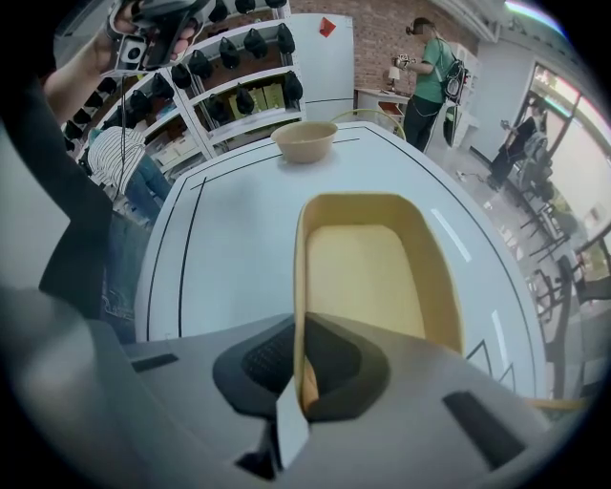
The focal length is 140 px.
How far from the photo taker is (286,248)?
0.16 meters

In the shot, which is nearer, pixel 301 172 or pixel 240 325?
pixel 240 325

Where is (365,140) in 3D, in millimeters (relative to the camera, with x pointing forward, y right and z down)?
(272, 135, -228)

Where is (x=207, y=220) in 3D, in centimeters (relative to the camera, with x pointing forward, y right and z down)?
(20.3, -15.6, -3.5)

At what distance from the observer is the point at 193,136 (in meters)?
0.93

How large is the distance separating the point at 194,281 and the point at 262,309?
102mm

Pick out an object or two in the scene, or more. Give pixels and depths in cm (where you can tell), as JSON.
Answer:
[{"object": "tray", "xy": [368, 268]}, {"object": "table", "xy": [230, 230], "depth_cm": 18.5}, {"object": "bowl", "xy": [304, 140]}]

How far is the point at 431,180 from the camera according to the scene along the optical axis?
0.19 metres

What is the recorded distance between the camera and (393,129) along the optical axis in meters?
1.33

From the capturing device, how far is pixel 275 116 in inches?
41.97

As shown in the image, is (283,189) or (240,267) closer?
(240,267)

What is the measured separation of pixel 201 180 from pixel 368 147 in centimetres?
37.4

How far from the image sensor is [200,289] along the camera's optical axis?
0.14 m

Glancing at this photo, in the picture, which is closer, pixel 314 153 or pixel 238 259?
pixel 238 259

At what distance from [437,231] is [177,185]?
544 millimetres

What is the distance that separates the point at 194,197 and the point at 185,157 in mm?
1467

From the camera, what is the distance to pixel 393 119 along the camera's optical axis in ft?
1.74

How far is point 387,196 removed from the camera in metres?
0.12
